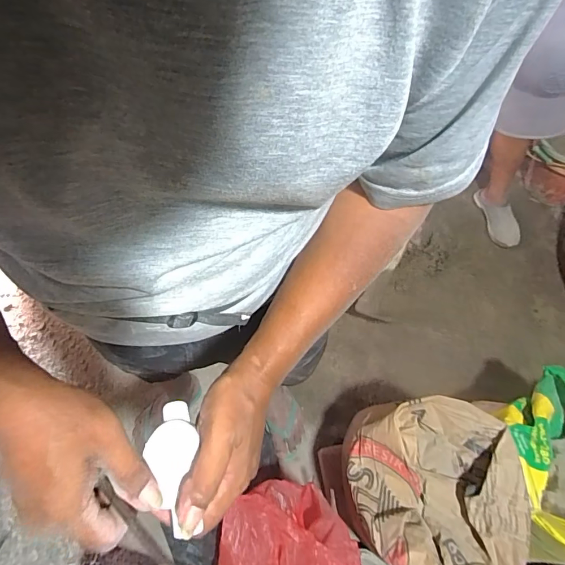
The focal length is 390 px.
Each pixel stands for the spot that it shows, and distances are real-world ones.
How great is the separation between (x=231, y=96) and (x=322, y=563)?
769 millimetres

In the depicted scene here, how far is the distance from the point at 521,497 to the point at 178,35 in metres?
0.85

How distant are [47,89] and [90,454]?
230 millimetres

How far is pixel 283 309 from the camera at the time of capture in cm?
35.9

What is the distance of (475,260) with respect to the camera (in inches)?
55.94

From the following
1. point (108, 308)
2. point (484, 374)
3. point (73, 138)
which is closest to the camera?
point (73, 138)

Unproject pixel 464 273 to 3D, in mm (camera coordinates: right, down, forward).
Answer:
(612, -41, 1394)

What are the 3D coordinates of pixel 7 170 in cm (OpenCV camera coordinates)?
(-12.7, -5.2, 16.6)

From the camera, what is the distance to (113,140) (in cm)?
17.7

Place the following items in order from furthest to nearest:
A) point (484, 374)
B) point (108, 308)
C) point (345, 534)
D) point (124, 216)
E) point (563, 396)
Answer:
point (484, 374), point (563, 396), point (345, 534), point (108, 308), point (124, 216)

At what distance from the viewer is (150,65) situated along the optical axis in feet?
0.46

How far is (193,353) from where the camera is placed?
57.5cm

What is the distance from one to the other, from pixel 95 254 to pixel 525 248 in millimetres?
1572

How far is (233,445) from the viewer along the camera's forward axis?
0.31m

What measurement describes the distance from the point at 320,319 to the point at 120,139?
233mm

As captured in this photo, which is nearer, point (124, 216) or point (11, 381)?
point (124, 216)

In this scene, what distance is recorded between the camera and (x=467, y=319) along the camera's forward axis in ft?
4.30

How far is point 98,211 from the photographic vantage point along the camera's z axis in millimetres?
208

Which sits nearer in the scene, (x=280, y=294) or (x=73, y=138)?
(x=73, y=138)

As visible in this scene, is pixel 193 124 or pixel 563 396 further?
pixel 563 396

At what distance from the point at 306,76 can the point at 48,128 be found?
115 mm

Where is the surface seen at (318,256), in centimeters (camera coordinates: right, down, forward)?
(3.0, -2.6, 35.6)

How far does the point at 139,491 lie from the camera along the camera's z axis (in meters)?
0.29
